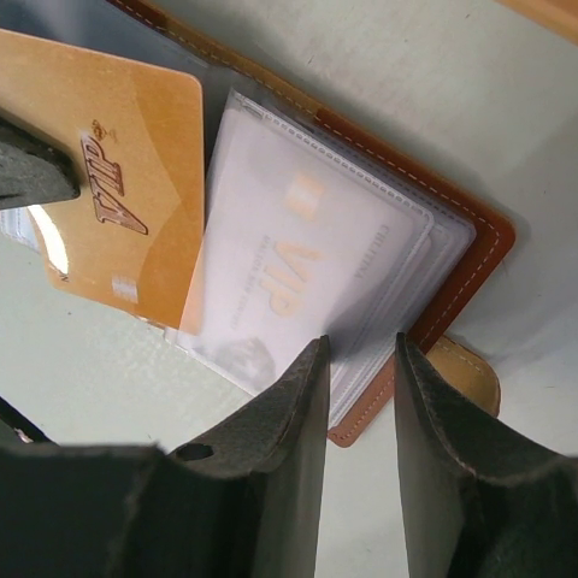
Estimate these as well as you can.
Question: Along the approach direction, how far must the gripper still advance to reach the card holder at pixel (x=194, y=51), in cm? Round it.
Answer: 5 cm

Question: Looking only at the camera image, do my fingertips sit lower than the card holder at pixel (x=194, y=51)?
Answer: yes

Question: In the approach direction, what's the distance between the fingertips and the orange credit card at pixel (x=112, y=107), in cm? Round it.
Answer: 3 cm

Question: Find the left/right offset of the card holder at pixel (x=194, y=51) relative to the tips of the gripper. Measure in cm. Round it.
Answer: left by 4 cm

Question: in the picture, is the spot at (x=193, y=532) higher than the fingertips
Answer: no

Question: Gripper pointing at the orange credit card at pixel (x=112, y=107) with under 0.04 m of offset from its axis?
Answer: no

